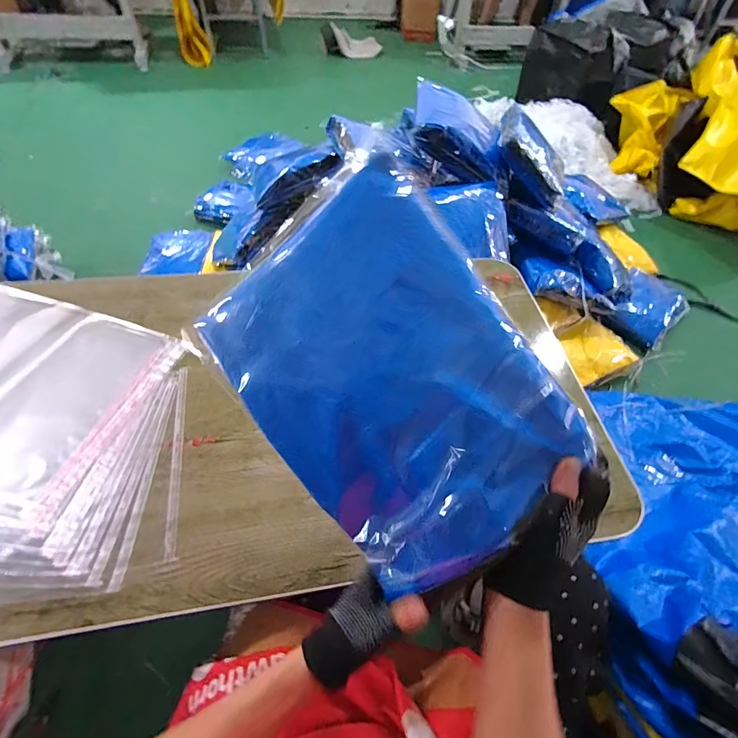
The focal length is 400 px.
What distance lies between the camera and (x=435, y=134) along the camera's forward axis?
1.083 m

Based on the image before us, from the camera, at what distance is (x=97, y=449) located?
581 mm

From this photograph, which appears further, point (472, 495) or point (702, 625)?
point (702, 625)

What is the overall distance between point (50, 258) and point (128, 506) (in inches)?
49.81

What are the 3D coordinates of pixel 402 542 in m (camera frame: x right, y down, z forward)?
(0.030, 0.146, 0.331)

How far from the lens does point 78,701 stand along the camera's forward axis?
777 mm

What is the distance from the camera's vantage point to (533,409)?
11.74 inches

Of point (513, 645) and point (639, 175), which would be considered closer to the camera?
point (513, 645)

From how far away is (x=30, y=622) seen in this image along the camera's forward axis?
1.516 ft

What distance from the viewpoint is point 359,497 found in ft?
1.129

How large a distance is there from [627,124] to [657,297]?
1.447 m

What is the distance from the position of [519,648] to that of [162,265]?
1527 millimetres

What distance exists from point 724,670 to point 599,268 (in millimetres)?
1039

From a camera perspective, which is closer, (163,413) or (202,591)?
(202,591)

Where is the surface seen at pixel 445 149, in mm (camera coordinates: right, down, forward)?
(217, -607, 1090)

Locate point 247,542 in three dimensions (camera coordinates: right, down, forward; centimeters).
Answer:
(-14.9, 21.7, 50.7)

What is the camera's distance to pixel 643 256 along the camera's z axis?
1.642 meters

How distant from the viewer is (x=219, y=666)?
0.477 metres

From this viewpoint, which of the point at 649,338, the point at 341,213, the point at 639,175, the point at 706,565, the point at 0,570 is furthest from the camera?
the point at 639,175

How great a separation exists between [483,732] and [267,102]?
2696 millimetres

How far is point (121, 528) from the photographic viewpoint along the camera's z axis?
0.519 meters

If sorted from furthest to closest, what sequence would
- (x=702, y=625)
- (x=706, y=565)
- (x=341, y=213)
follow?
(x=706, y=565), (x=702, y=625), (x=341, y=213)

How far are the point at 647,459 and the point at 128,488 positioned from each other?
112.0 cm
